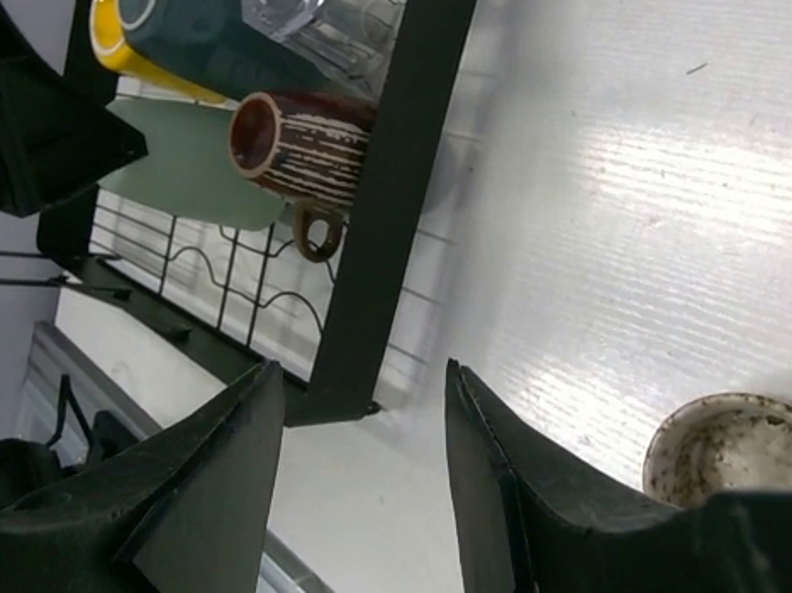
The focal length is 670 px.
What's the fingertip-to-target distance if the target is the yellow mug?
A: 638 mm
B: 246 mm
C: 1026 mm
D: 396 mm

D

Is the speckled cup right of the gripper or left of it?
A: left
B: right

B

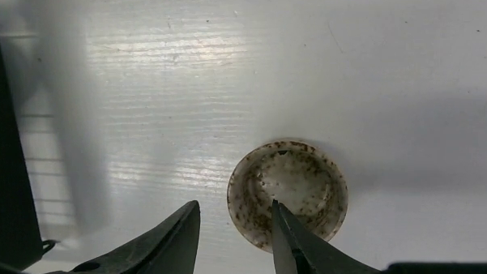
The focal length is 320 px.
What's the fingertip-to-target distance if the target is the speckled cup?
A: 80 mm
B: 41 mm

A

